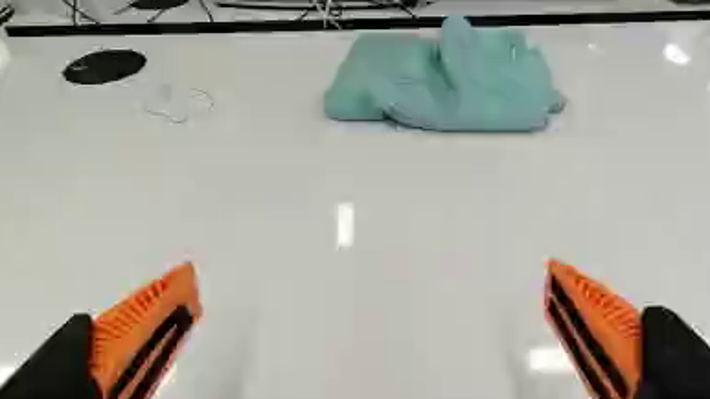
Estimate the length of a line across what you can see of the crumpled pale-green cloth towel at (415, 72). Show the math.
Physical size ≈ 23.9 cm
Edge pixels: (336, 70), (553, 77)
Size in the image = sqrt((553 - 336)^2 + (77 - 70)^2) = 217 px
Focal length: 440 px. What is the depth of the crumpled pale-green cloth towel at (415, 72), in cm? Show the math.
Depth = focal length * physical size / size in the image = 440 * 23.9 / 217 = 48.5 cm
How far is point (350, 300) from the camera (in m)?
0.26
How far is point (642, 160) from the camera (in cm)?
38.3
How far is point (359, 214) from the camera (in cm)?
32.6
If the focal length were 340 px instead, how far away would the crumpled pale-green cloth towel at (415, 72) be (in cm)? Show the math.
Depth = focal length * physical size / size in the image = 340 * 23.9 / 217 = 37.4 cm
